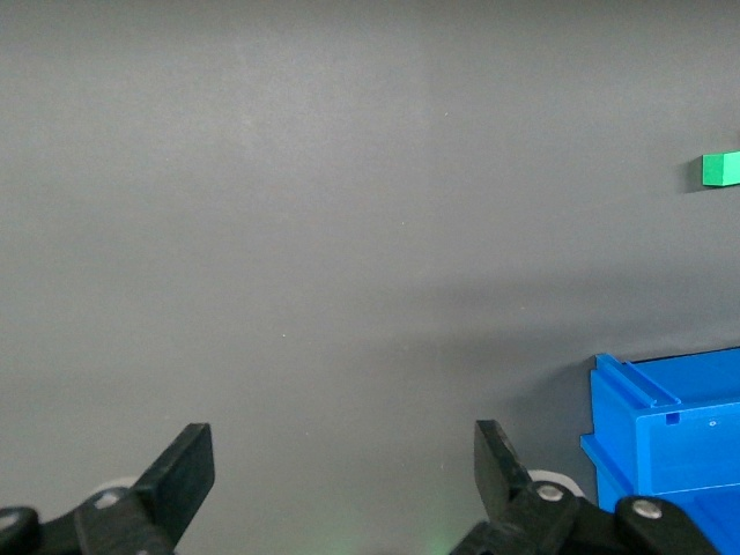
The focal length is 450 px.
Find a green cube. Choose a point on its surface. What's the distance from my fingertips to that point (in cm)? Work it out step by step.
Where the fingertips would meet: at (345, 451), depth ≈ 16.4 cm
Green cube: at (723, 164), depth ≈ 49.9 cm
Forward = object depth - fingertip depth = 49.9 - 16.4 = 33.5 cm
Right of the fingertips ≈ 40.3 cm
Down from the fingertips ≈ -19.5 cm
Total distance = sqrt(forward^2 + right^2 + down^2) = sqrt(33.5^2 + 40.3^2 + (-19.5)^2) = 55.9 cm
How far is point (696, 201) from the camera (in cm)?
53.1
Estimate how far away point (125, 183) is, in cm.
54.3
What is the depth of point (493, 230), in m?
0.545
